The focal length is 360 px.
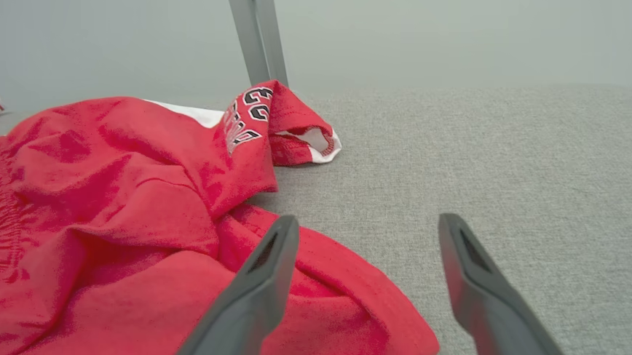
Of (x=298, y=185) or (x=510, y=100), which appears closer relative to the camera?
(x=298, y=185)

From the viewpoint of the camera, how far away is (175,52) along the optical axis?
2.347 feet

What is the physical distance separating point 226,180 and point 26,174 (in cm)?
12.5

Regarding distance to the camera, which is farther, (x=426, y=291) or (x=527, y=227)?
(x=527, y=227)

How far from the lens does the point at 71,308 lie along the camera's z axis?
0.17 meters

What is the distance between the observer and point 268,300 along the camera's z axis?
0.08m

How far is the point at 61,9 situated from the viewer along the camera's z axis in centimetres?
68.9

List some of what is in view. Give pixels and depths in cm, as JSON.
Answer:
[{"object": "shorts", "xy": [106, 227], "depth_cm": 17.2}]

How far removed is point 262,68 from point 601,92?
552 mm

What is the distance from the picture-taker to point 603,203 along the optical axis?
8.55 inches

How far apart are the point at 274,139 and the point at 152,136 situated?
3.08 inches

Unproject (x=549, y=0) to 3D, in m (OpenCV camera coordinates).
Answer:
(0.388, -0.298, 0.568)

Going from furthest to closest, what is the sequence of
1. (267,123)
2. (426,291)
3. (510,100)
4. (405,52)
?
(405,52)
(510,100)
(267,123)
(426,291)

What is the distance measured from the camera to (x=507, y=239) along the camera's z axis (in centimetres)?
20.1

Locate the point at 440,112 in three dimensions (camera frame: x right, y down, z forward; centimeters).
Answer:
(11.9, -6.3, 33.7)

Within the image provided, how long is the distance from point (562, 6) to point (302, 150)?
584mm

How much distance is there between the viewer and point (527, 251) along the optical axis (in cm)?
19.3

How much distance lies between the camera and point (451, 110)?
13.33 inches
